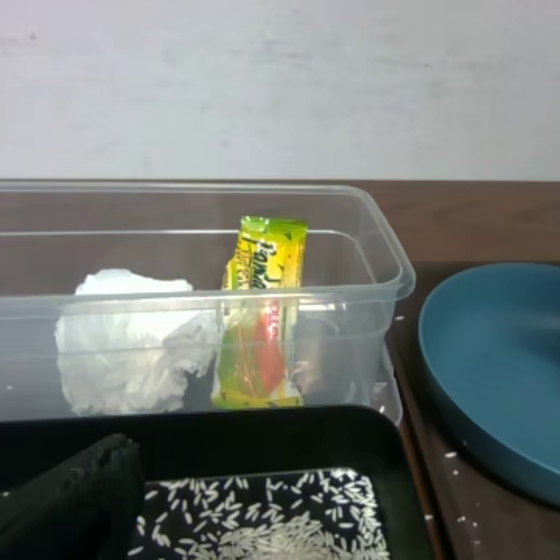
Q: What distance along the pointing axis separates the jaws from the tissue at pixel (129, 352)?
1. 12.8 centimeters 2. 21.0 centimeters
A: 1
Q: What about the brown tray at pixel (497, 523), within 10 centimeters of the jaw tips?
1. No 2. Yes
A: 1
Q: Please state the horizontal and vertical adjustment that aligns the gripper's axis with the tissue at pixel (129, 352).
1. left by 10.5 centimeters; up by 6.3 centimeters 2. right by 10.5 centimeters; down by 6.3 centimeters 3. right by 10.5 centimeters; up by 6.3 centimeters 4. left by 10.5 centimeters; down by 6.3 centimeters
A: 4
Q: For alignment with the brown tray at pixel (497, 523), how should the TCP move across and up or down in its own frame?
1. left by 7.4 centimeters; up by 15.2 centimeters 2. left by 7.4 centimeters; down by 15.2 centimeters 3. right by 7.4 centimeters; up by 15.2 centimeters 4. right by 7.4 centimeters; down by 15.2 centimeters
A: 4
